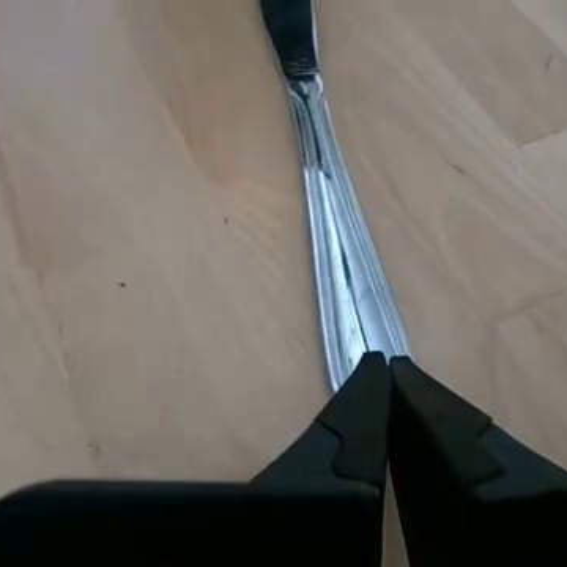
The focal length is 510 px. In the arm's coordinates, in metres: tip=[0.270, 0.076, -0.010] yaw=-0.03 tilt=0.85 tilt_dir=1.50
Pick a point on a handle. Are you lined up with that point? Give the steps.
Handle: at (339, 276)
Spot straight below the gripper: (385, 377)
Gap right in the image ~ -0.011 m
Gap up in the image ~ 0.025 m
Image right, in the arm's axes = (cos(yaw), sin(yaw)) = (cos(-0.03), sin(-0.03)) = (1.000, -0.030)
Image up, in the arm's axes = (-sin(yaw), cos(yaw)) = (0.030, 1.000)
Move = gap right * image right + gap up * image up = -0.011 * (1.000, -0.030) + 0.025 * (0.030, 1.000) = (-0.010, 0.025) m
Goal = tip + move = (0.270, 0.076) + (-0.010, 0.025) = (0.260, 0.101) m
Length of the move = sqrt((-0.010)**2 + 0.025**2) = 0.027 m
Lined up (within 0.02 m)? 0.027 >= 0.02, so no
